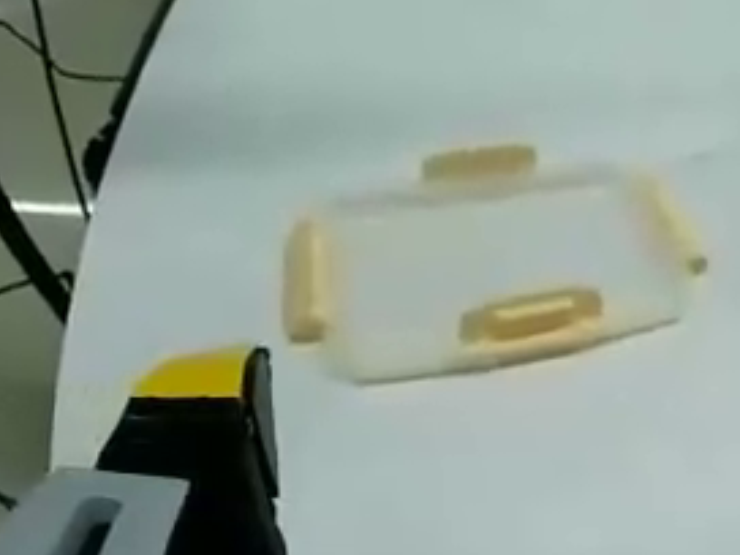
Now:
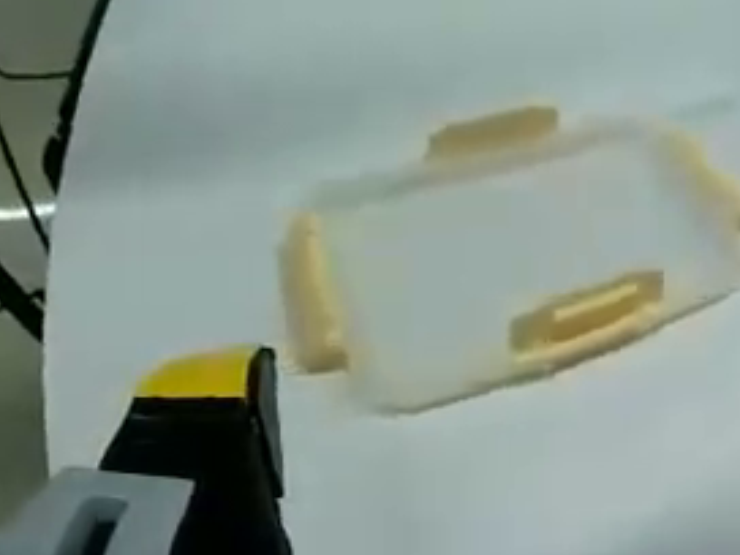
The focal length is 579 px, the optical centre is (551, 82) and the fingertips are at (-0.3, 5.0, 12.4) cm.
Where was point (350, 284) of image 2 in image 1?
[340, 274]
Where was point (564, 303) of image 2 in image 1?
[506, 305]
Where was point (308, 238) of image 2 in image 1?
[309, 231]
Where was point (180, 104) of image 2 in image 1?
[218, 115]
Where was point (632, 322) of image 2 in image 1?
[573, 334]
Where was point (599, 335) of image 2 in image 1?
[541, 342]
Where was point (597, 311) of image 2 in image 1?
[535, 317]
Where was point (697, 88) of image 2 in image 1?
[678, 141]
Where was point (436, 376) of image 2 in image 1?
[399, 359]
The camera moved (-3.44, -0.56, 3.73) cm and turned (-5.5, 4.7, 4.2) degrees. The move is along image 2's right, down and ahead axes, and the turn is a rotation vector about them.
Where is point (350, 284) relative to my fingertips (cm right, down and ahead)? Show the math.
Same point in image 1: (340, 274)
Lens distortion: too large to triangulate
Depth: about 21.8 cm
Right of the camera: about -8.3 cm
Down from the camera: about 8.3 cm
From the fingertips = (right, down, depth) - fingertips = (-8.3, 8.3, 21.8) - (-0.3, 5.0, 12.4) = (-8.0, 3.3, 9.4) cm
Would closing now pinch that exact spot? no
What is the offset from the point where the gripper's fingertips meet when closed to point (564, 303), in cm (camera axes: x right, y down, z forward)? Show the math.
Same point in image 1: (506, 305)
Lens distortion: small
With the camera's turn undone = (506, 305) rotated by (5.5, -4.7, -4.2) degrees = (474, 249)
Disparity in x = 474 - 564 = -90 px
Pixels from centre = 474 - 551 = -77 px
Depth = (focal length * move right - pixels from centre * move ahead) / disparity = (579 * (-3.44) - (-77) * 3.73) / (-90) = (-1991.76 - (-287.21)) / (-90) = -1704.55 / (-90) = 18.9 cm
Right of the camera: about 0.5 cm
Down from the camera: about 7.6 cm
From the fingertips = (right, down, depth) - fingertips = (0.5, 7.6, 18.9) - (-0.3, 5.0, 12.4) = (0.8, 2.6, 6.5) cm
Would closing now pinch that exact spot? no
